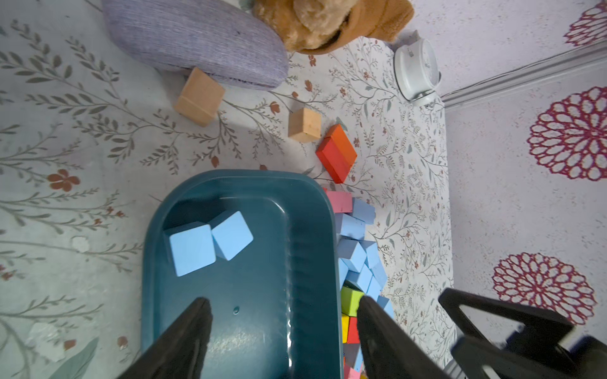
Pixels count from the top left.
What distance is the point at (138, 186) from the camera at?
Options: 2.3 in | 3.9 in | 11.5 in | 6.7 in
6.7 in
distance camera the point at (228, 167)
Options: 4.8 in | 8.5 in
8.5 in
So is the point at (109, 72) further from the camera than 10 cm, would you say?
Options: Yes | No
Yes
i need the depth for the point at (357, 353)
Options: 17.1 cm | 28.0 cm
28.0 cm
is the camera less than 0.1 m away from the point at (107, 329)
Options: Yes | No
No
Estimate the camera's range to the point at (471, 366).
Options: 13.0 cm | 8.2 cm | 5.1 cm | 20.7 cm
13.0 cm
